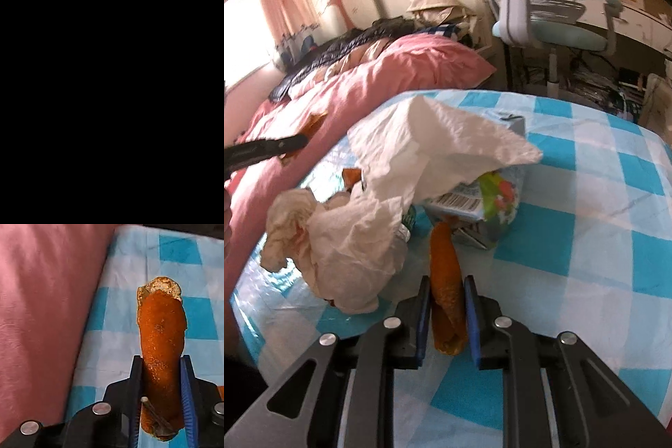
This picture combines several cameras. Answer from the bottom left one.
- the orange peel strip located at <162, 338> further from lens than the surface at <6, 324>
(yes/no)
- no
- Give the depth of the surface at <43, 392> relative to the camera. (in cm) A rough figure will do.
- 17 cm
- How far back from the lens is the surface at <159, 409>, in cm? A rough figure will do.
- 11 cm
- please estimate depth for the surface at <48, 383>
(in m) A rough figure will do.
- 0.17 m
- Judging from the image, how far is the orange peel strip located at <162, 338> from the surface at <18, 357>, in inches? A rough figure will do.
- 4 in
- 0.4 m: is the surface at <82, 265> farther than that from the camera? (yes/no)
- no
